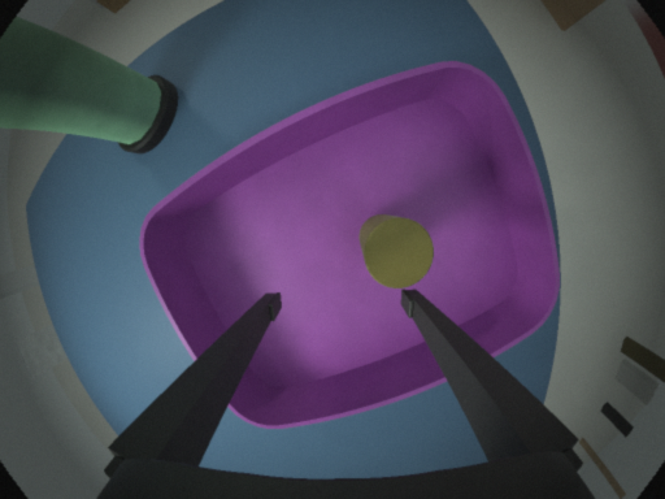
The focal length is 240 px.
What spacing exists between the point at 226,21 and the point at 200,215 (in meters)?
0.222

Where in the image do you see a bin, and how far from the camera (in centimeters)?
(311, 251), 19.9 centimeters

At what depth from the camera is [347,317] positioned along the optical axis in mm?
206

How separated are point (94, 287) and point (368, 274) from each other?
38.7 cm

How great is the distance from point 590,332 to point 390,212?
1772 millimetres

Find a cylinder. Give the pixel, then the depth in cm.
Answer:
[396, 250], 11.7 cm

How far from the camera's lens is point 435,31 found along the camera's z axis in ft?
0.515

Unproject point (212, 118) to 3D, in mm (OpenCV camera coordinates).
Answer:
(-113, -123, 188)

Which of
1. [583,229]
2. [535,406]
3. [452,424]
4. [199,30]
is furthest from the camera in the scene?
[583,229]

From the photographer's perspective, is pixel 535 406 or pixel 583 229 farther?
pixel 583 229

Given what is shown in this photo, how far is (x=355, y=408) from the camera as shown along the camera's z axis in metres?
0.161

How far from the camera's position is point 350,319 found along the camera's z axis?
0.676ft

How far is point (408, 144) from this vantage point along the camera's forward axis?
17.8 cm

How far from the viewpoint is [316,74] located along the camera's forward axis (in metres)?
0.176

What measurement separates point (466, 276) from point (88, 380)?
0.718m

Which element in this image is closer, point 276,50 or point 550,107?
point 276,50

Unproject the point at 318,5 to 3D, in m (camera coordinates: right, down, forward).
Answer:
(-0.014, -0.247, 0.160)

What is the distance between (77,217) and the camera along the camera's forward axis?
0.727 feet

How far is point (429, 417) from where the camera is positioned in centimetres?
22.5
